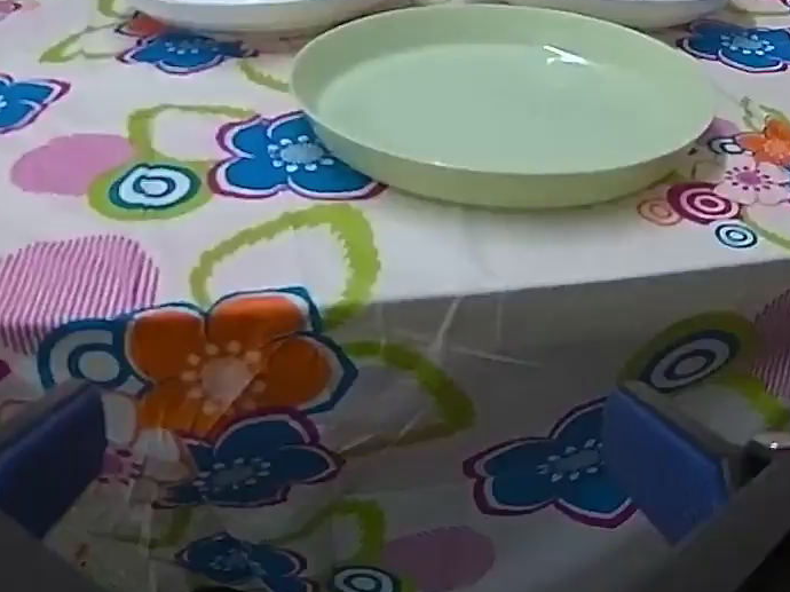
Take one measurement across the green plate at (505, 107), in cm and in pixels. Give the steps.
Actual size: about 17.4 cm
Edges: (301, 107), (717, 107)
Size in the image = 717 - 301 = 416 px
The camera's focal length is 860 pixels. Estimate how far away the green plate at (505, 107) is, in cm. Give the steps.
Depth = focal length * actual size / size in the image = 860 * 17.4 / 416 = 36.0 cm
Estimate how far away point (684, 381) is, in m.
0.297
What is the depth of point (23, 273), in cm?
26.4
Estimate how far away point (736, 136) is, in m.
0.349
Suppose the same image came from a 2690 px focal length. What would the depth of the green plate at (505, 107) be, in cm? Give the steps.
Depth = focal length * actual size / size in the image = 2690 * 17.4 / 416 = 112.5 cm
